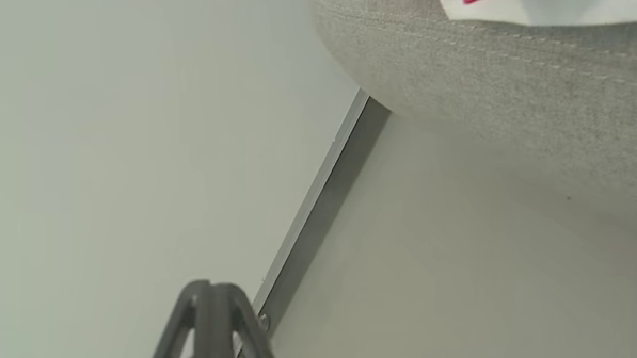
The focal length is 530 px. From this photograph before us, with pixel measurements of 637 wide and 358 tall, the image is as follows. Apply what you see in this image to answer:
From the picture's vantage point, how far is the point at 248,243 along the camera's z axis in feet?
2.574

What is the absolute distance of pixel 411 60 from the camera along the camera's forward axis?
31.4 centimetres

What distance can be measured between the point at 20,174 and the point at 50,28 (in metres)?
0.182

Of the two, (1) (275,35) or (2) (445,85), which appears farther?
(1) (275,35)

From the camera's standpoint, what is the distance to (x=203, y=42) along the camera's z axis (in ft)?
2.147

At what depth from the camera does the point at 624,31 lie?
19.7 centimetres

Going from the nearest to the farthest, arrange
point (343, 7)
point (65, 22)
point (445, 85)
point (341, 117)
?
1. point (445, 85)
2. point (343, 7)
3. point (65, 22)
4. point (341, 117)

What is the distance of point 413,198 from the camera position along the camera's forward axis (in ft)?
2.411

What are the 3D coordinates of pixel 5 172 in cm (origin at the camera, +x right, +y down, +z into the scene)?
(-38.7, -1.4, 59.8)

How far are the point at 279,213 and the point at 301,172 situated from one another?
0.228ft

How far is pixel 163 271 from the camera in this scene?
742 mm

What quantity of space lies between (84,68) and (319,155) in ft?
1.121

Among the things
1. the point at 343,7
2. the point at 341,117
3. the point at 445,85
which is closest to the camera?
the point at 445,85

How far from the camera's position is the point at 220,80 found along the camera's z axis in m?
0.681

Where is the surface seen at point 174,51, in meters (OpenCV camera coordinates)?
(-0.175, -0.156, 0.644)

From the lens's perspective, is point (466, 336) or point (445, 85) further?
point (466, 336)

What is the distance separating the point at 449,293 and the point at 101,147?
457 millimetres

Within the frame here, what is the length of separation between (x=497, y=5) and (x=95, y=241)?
1.997ft

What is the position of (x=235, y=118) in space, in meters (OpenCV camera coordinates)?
(-0.110, -0.080, 0.706)

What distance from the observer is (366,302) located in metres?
0.743

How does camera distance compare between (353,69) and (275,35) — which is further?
(275,35)

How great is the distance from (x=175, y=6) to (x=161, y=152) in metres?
0.179

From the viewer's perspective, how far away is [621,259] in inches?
20.02
